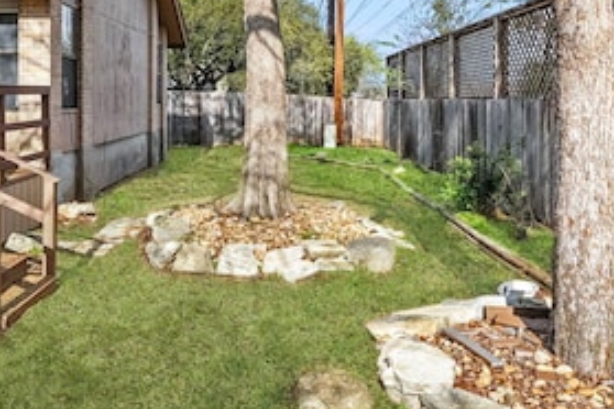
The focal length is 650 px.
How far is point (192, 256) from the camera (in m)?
5.71
